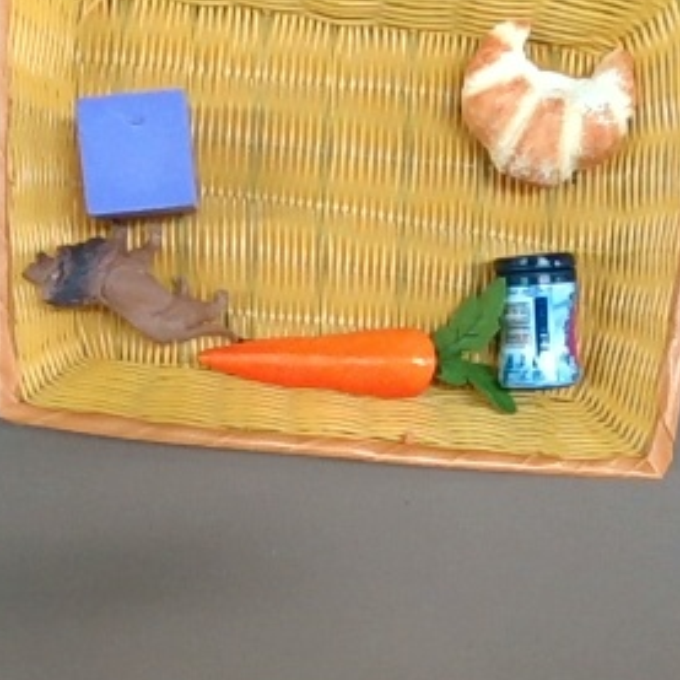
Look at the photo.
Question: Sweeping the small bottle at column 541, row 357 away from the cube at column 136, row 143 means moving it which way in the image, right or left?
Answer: Right.

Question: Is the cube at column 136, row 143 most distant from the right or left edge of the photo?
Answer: Right.

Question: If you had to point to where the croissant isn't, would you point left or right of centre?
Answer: Left.

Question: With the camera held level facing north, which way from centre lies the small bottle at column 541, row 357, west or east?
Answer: East.

